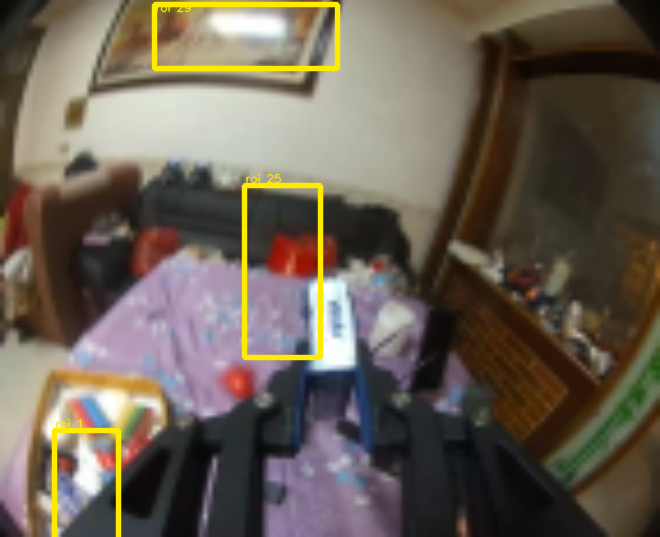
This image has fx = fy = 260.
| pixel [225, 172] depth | 63.8 inches |
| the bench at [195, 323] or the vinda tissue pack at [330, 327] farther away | The bench |
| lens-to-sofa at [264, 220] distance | 60.9 inches |
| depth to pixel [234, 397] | 15.7 inches |
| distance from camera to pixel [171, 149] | 59.6 inches |
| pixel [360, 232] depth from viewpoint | 68.1 inches |
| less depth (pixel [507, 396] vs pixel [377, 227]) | Pixel [507, 396] |
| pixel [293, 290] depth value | 30.6 inches |
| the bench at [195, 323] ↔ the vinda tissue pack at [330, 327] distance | 20.9 inches |
